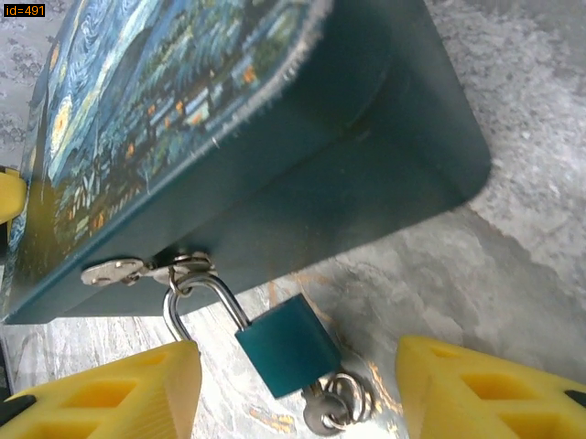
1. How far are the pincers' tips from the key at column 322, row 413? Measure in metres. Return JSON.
{"result_m": 0.029}
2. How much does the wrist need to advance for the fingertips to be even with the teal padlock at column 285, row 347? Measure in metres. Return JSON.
{"result_m": 0.010}
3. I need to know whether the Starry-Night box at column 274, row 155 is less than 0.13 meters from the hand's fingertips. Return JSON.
{"result": true}
